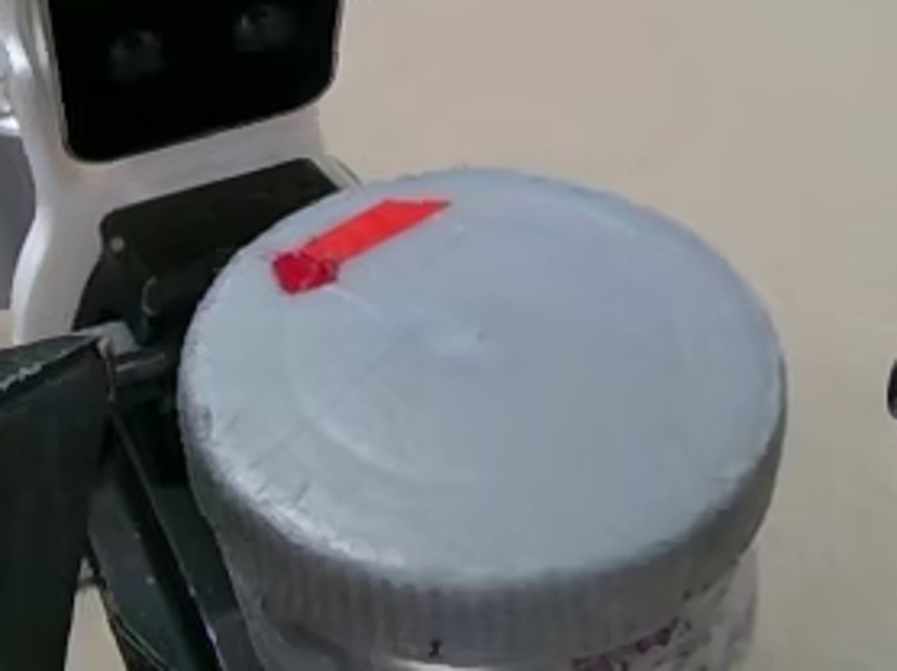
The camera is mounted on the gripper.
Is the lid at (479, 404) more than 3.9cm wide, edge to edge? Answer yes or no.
yes

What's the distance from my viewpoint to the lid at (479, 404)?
approx. 104mm

